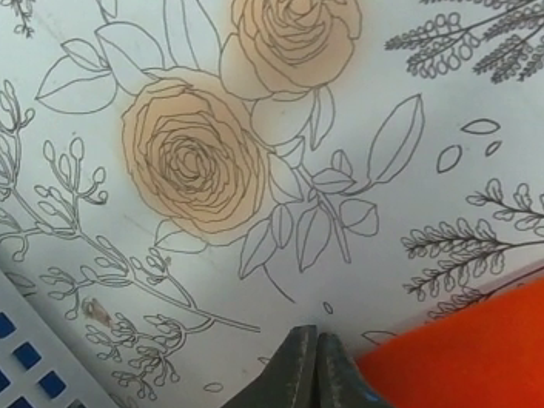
How far does the camera sit from the surface at (327, 324)?

14.6 cm

In terms of distance from the camera, does the surface at (381, 140) exceed the surface at (318, 330)?

No

Tell me if the surface at (2, 162) is farther away than the surface at (390, 30).

Yes

The surface at (198, 159) is how far from the camera?

14.5 cm

